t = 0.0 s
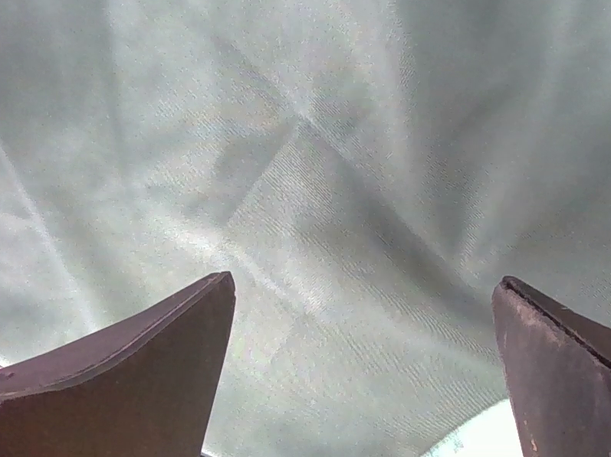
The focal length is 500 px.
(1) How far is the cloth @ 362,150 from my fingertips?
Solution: About 4.7 centimeters.
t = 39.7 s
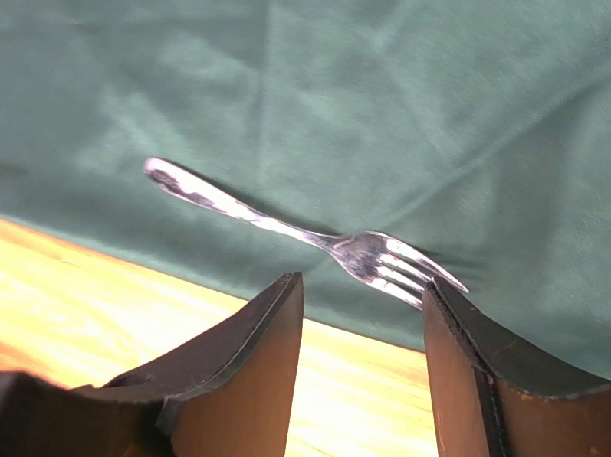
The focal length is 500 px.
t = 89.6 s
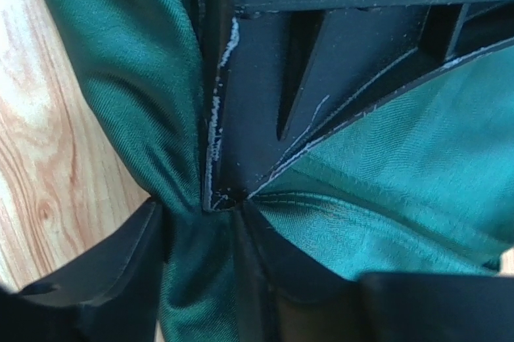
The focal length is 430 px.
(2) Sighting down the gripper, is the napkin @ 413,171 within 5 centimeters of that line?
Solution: no
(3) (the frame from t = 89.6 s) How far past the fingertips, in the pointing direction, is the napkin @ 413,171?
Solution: Something like 3.9 centimeters.
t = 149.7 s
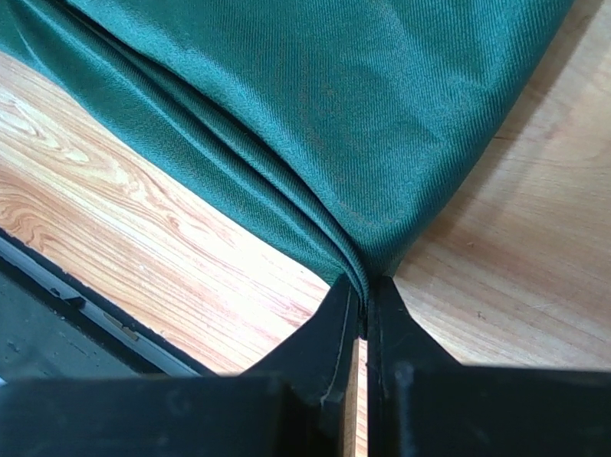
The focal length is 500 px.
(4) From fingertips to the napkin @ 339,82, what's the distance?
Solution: Roughly 6.0 centimeters.
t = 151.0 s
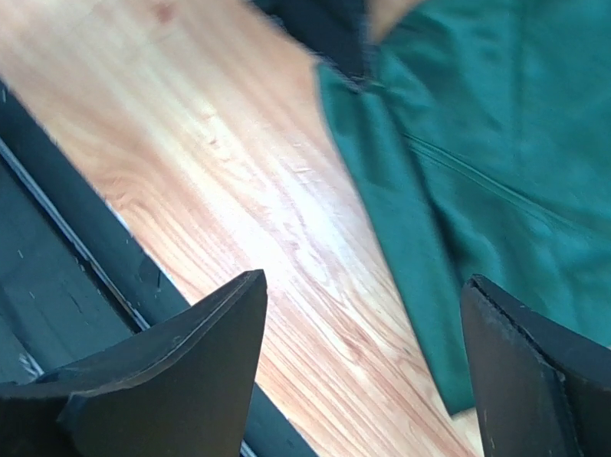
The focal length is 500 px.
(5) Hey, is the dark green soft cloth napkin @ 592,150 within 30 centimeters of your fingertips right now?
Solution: yes
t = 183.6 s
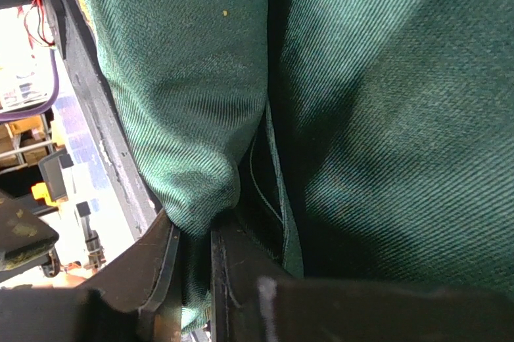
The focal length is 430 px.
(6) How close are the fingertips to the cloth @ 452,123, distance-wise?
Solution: The cloth @ 452,123 is 9.4 centimeters away.
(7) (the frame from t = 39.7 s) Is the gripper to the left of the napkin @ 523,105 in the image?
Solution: yes
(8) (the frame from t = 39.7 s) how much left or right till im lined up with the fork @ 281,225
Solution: Roughly 3.6 centimeters left for the fork @ 281,225.
